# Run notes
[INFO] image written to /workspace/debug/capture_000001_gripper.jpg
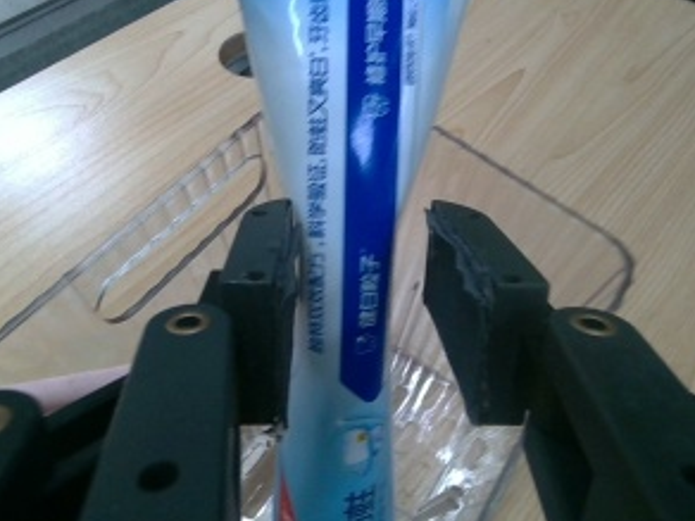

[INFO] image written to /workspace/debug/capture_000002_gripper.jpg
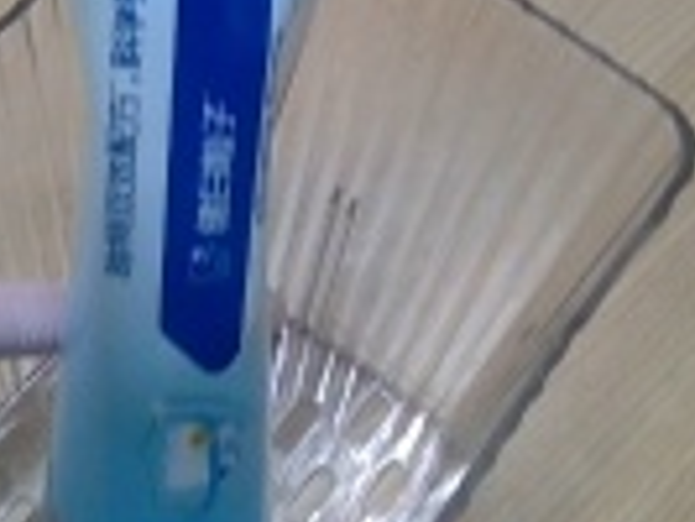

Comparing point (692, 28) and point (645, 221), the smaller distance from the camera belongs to point (645, 221).
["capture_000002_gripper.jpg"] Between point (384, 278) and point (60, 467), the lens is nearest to point (60, 467).
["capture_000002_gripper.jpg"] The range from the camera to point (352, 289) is 0.215 m.
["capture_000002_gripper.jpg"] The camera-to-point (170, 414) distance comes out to 0.138 m.
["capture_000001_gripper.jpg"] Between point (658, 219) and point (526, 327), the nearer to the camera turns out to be point (526, 327).
